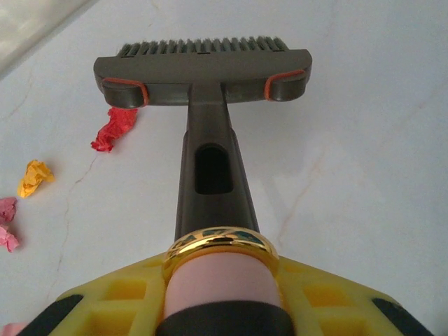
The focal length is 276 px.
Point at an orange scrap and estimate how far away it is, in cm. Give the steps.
Pixel: (34, 177)
Endpoints: (18, 186), (47, 167)
Span in the image = √((47 − 18)² + (186 − 167)²) = 35 px
Actual span ≈ 4.4 cm
Distance from the camera = focal length × actual span / span in the image = 276 × 4.4 / 35 = 34.7 cm
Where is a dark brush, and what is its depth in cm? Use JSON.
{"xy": [204, 66], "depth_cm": 17.2}
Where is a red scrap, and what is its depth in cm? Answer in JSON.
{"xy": [116, 126], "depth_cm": 32.9}
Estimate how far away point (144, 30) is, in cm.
36.5
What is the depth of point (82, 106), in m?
0.368
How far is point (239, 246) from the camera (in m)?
0.061
